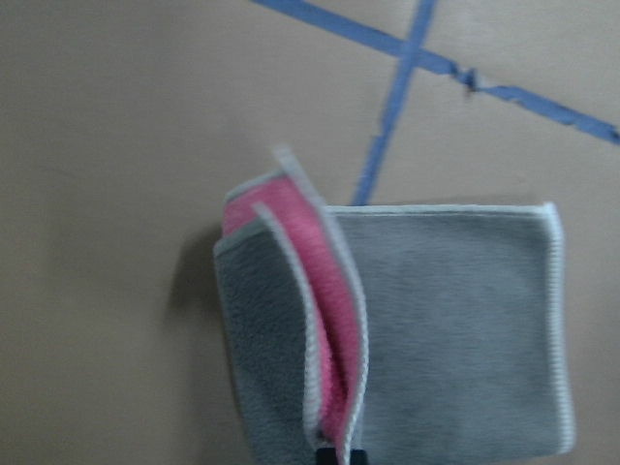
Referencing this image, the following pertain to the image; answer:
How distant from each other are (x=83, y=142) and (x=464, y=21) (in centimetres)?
20.1

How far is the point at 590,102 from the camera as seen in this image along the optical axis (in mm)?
247

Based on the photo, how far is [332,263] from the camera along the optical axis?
0.19 meters

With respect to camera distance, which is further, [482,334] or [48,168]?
[482,334]

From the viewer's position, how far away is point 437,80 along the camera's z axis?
23.5 cm

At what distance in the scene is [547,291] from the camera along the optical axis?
243mm

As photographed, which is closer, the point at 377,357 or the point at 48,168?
the point at 48,168

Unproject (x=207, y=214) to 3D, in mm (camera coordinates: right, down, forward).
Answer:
(-49, -10, 214)

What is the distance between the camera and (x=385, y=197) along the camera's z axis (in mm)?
230

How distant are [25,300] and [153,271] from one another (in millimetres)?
57

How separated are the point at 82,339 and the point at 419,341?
0.16 meters

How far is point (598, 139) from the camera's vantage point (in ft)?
0.81

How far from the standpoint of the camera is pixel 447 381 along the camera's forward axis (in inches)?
9.20

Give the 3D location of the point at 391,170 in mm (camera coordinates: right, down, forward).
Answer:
(42, -33, 230)

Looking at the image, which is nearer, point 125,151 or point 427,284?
point 125,151

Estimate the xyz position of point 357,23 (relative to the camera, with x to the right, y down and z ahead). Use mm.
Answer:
(24, -107, 228)

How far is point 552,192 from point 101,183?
230 mm

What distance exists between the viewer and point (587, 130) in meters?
0.25

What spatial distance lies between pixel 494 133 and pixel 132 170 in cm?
18.4

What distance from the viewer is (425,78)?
0.23 m
